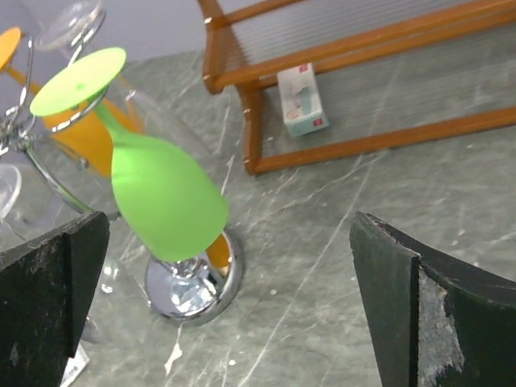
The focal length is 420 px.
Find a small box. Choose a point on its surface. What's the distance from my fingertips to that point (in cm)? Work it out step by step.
Where the fingertips would meet: at (228, 223), depth ≈ 14.9 cm
Small box: at (304, 116), depth ≈ 58.4 cm
Forward = object depth - fingertip depth = 58.4 - 14.9 = 43.5 cm
Right of the fingertips ≈ 8.9 cm
Down from the fingertips ≈ -9.3 cm
Distance = √(forward² + right² + down²) = √(43.5² + 8.9² + (-9.3)²) = 45.4 cm
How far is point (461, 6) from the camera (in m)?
0.44
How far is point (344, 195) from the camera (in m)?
0.55
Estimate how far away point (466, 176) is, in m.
0.50
